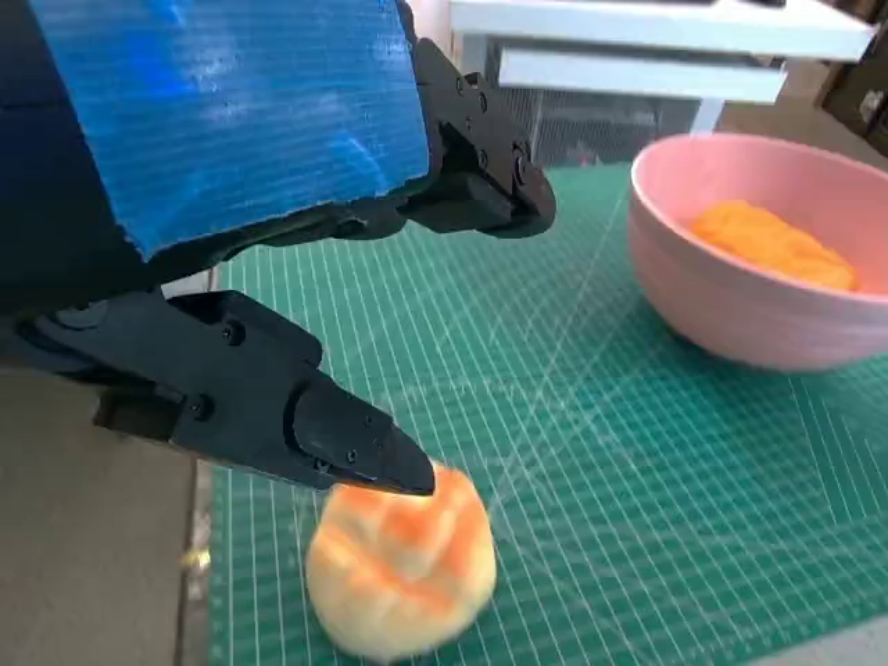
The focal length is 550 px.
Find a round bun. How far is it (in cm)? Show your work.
Position in the image: (400, 561)
Opposite edges: (307, 587), (493, 545)
Size in the image = √((493 - 307)² + (587 - 545)²) = 191 px
Actual size ≈ 7.2 cm
Distance from the camera = focal length · actual size / size in the image = 550 · 7.2 / 191 = 20.7 cm
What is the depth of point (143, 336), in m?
0.07
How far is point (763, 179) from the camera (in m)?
0.40
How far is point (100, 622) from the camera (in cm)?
21.4
